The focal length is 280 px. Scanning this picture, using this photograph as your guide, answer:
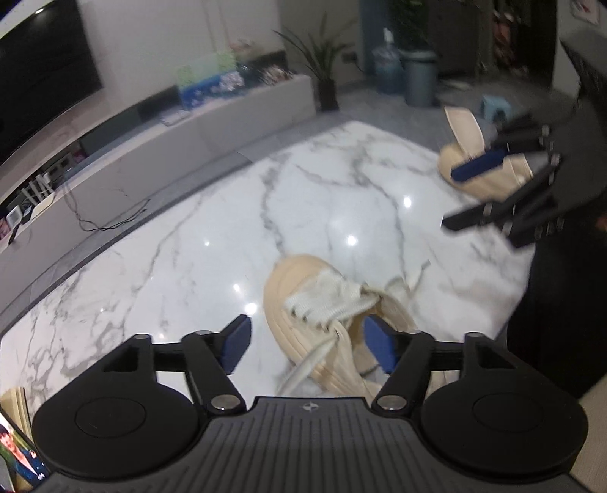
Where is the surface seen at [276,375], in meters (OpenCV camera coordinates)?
(-0.037, 0.139, 0.298)

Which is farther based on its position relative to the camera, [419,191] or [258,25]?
[258,25]

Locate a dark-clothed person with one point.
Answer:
(561, 310)

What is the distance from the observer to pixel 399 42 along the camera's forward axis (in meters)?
1.84

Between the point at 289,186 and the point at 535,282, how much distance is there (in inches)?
18.07

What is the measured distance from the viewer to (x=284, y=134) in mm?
1637

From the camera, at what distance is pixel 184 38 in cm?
117.1

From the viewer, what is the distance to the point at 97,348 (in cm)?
33.7

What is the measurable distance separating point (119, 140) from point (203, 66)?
0.67 m

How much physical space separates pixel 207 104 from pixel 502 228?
1684mm

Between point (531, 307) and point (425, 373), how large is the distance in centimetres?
34.0

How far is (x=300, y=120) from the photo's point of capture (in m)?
1.72

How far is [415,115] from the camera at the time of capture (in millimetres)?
1669

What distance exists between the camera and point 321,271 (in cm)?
29.2

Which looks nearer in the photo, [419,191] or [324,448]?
[324,448]

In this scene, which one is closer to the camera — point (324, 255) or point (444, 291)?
point (444, 291)

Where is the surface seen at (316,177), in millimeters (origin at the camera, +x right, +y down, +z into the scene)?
(16, -150, 550)

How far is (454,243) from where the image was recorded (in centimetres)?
39.0
